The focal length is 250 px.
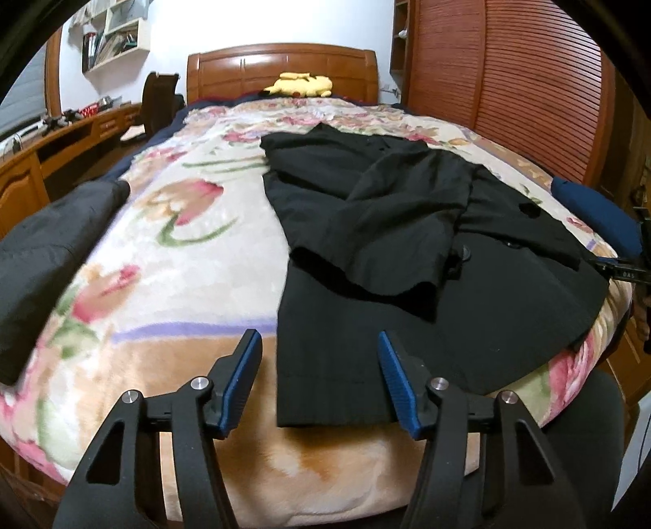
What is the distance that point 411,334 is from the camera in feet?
0.421

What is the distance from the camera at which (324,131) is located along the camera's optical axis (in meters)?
0.508

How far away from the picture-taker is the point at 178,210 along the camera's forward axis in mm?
272

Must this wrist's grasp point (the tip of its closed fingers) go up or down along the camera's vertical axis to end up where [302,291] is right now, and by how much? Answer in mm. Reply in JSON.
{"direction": "up", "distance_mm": 25}

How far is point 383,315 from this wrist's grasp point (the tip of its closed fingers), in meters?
0.039

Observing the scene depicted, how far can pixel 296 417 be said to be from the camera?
3.49 inches

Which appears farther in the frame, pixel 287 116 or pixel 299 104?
pixel 299 104

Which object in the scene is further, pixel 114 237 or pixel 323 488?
pixel 114 237

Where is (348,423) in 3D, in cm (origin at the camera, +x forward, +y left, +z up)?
(8.8, -1.2, -6.0)

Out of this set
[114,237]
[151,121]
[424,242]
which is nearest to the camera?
[424,242]

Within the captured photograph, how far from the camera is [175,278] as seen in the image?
181 millimetres

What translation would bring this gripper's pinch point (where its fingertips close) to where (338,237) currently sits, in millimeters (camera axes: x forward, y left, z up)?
(23, -13, 57)

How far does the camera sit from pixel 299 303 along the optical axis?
5.24 inches

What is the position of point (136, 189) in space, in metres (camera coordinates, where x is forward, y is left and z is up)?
(0.335, 0.314, 0.147)

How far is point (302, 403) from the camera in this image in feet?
0.306

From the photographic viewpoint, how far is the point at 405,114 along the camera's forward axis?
107.0 centimetres

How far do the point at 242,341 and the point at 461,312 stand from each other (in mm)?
129

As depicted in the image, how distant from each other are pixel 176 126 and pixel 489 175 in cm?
119.3

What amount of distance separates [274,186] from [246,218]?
0.227 feet

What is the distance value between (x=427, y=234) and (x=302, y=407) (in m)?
0.142

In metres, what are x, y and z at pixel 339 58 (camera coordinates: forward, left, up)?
(1.283, -0.150, 1.514)

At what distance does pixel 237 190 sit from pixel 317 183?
0.112 metres

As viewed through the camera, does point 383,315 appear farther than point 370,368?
Yes

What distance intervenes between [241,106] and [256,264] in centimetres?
136.8

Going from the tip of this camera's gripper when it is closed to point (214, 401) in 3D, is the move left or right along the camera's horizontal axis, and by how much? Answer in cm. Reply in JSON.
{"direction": "left", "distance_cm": 3.2}

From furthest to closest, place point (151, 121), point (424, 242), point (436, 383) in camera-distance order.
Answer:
point (151, 121) → point (424, 242) → point (436, 383)

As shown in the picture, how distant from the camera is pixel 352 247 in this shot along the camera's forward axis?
0.510 feet
